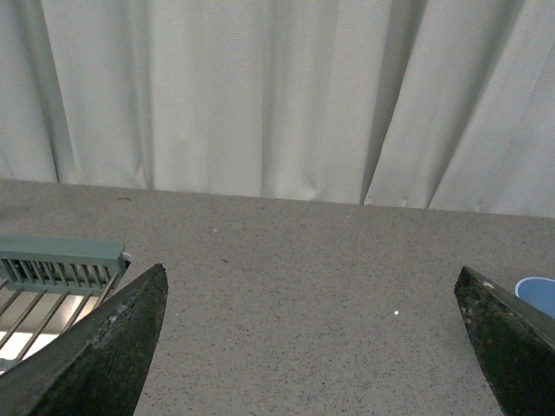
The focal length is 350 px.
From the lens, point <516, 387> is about 3.0 inches away.
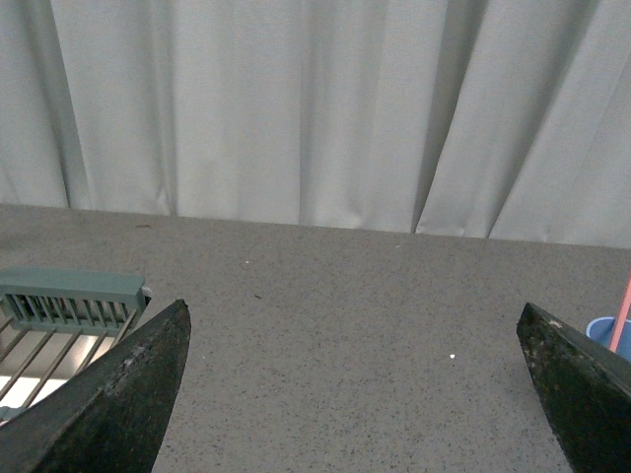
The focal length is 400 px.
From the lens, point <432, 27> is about 19.1 inches away.
